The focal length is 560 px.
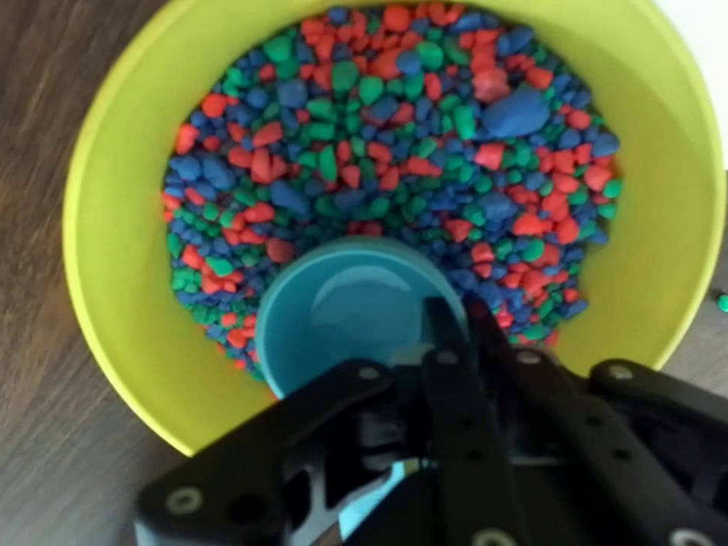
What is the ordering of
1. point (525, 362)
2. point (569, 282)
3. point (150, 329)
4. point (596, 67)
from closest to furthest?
1. point (525, 362)
2. point (596, 67)
3. point (150, 329)
4. point (569, 282)

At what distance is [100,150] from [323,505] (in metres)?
0.094

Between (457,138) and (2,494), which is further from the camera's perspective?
(2,494)

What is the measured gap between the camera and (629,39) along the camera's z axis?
13.4 centimetres

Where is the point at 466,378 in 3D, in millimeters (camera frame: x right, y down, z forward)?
(21, 22, 116)

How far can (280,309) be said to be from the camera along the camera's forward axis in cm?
16.2

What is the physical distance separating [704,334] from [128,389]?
243 mm

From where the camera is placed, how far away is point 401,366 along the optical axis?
132mm

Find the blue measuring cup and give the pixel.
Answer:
[340, 318]

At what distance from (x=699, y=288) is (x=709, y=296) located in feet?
0.336

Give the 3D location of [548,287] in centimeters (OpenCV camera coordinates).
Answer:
(6.2, 0.5, 18.8)

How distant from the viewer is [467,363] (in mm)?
125

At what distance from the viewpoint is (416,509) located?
0.085m

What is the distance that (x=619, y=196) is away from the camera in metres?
0.175

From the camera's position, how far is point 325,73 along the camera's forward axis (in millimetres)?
152

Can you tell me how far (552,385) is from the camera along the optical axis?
0.115 m

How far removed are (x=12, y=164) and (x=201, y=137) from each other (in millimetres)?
80

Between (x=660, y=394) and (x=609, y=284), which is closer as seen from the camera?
(x=660, y=394)
